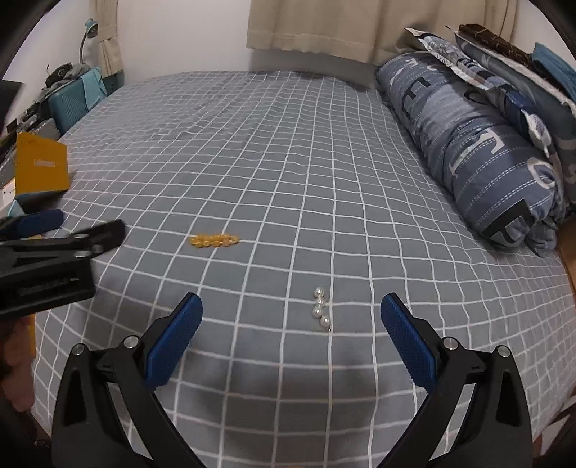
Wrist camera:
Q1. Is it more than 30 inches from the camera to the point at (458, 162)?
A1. No.

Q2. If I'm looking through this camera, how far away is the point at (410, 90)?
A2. I'd estimate 51.2 centimetres.

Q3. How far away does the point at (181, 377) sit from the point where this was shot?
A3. Close to 16.5 centimetres.

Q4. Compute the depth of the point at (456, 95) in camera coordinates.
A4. It's about 36.4 centimetres away.

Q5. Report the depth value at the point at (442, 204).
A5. About 40.8 centimetres from the camera.

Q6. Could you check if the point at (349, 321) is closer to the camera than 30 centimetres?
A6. Yes.

